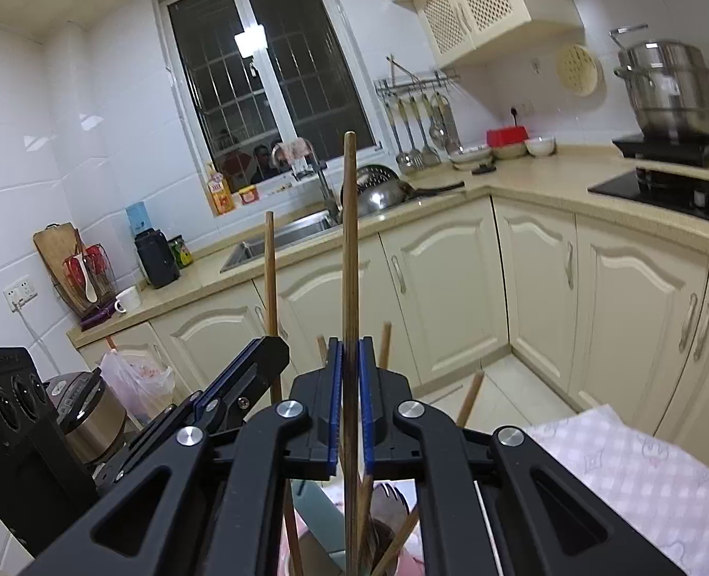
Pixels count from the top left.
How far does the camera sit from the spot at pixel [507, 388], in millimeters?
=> 1183
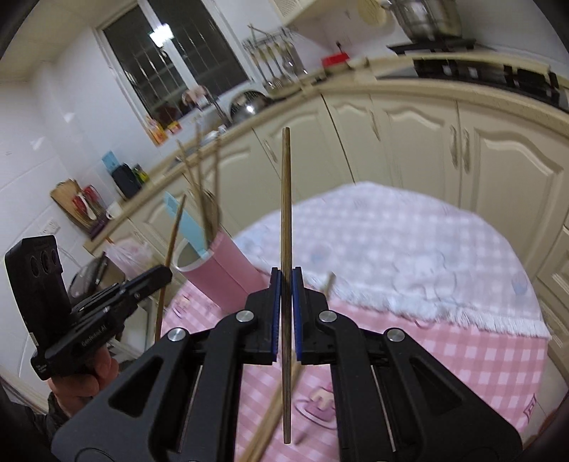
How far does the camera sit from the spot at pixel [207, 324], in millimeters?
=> 298
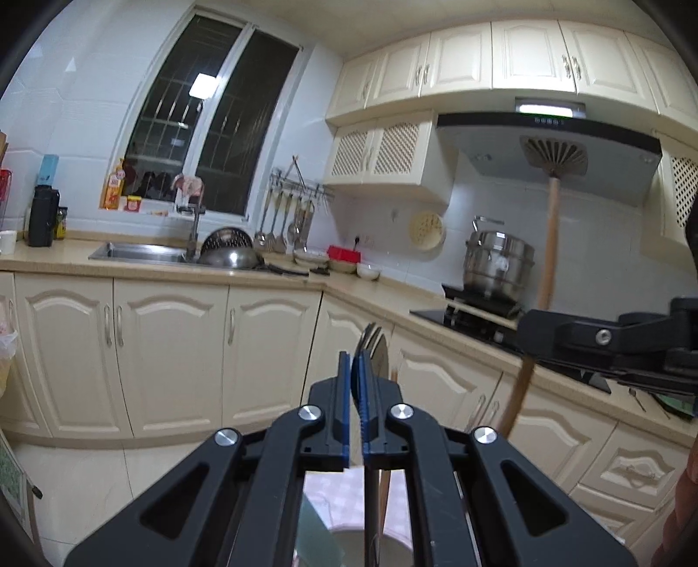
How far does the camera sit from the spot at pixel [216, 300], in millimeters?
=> 869
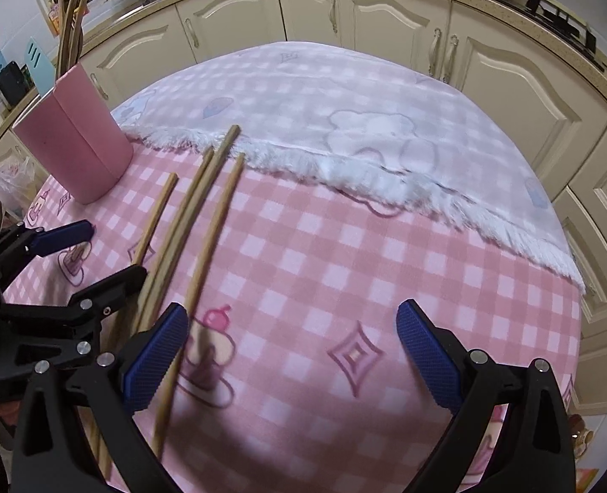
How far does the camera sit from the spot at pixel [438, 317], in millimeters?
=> 115
